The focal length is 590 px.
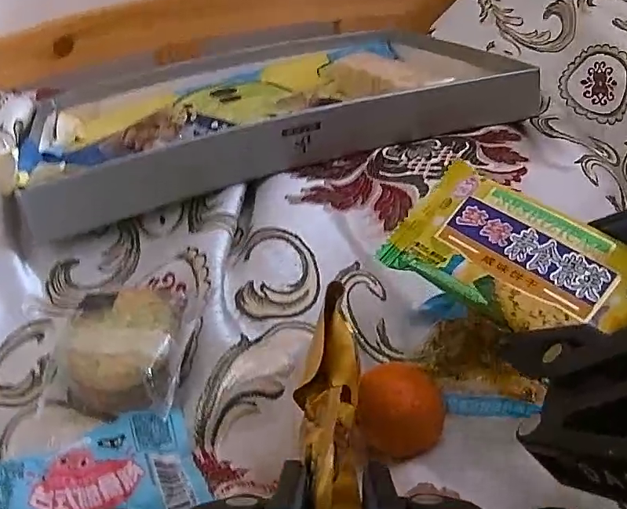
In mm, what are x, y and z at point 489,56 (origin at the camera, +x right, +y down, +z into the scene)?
(139, -164, 437)

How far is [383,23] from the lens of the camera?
1.930 feet

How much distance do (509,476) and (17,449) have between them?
19.6 cm

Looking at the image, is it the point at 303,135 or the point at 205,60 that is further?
the point at 205,60

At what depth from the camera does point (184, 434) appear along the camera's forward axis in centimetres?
21.0

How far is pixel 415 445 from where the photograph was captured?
20.1cm

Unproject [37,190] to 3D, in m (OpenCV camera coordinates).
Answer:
(-0.154, -0.040, 0.299)

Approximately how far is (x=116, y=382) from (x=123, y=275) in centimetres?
11.1

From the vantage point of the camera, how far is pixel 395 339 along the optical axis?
0.27m

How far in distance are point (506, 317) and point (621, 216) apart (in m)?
0.06

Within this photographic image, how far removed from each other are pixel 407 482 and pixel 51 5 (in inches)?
23.10

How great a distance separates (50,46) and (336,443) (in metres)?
0.51

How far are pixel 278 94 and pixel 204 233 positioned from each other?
242mm

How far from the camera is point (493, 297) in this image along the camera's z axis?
0.20 meters

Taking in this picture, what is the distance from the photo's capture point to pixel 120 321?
0.748 feet

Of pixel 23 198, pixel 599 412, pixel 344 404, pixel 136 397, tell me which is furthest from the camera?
pixel 23 198

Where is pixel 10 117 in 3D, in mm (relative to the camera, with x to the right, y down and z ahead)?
(-240, -116, 411)

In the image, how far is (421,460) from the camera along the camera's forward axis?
20.2 cm

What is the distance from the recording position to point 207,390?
222mm

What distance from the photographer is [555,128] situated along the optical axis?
372 millimetres

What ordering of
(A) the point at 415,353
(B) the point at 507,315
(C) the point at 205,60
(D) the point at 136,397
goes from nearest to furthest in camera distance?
(B) the point at 507,315 → (D) the point at 136,397 → (A) the point at 415,353 → (C) the point at 205,60

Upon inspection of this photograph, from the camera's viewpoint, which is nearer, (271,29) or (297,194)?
(297,194)
